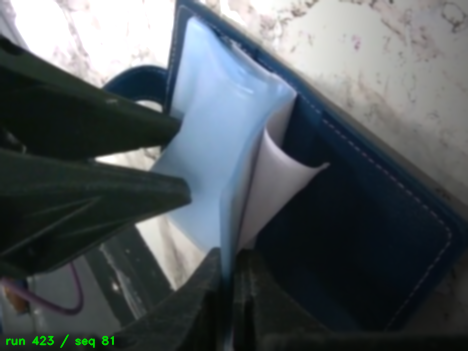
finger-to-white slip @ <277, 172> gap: 0.03 m
